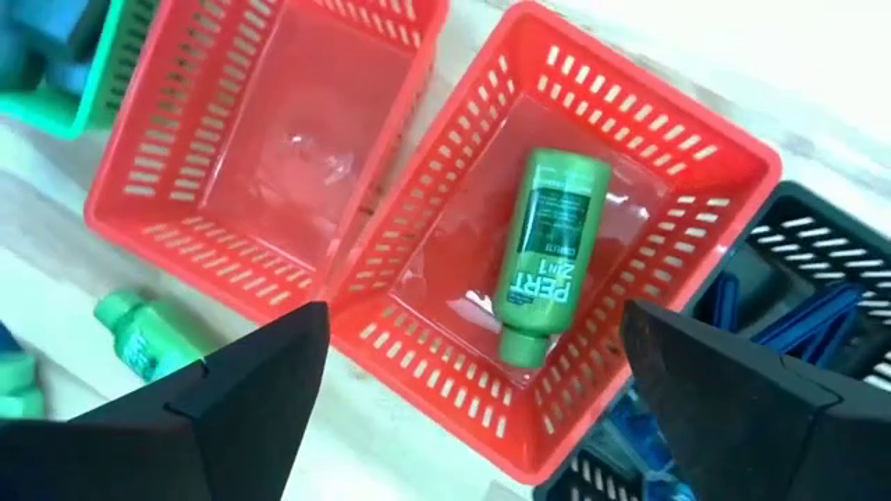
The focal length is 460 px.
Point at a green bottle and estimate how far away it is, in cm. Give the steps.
Pixel: (547, 258)
Edge pixels: (520, 367), (572, 154)
Apparent size = sqrt((572 - 520)^2 + (367 - 154)^2) = 219 px
Real size: about 9.7 cm
Distance from the camera = focal length * real size / apparent size = 460 * 9.7 / 219 = 20.4 cm
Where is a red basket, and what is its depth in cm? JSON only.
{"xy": [724, 166], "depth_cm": 17.3}
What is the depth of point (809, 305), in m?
0.184
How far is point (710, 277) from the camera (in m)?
0.163
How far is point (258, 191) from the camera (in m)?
0.245
